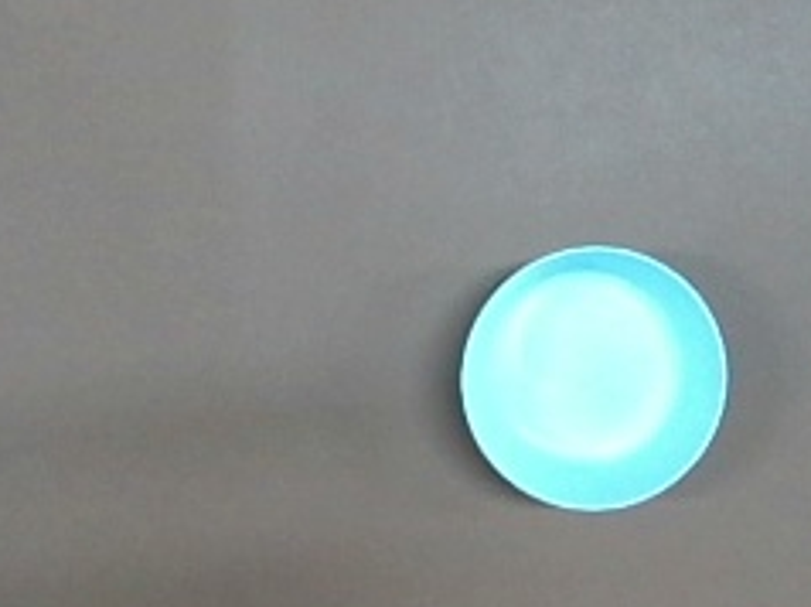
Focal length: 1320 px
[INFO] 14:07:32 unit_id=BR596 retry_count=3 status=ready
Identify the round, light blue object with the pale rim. It is a bowl or deep dish.
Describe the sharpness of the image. Slightly soft and grainy
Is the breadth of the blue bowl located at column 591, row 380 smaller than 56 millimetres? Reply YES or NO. NO
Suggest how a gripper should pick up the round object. Gently pinch it by the rim
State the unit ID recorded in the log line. BR596
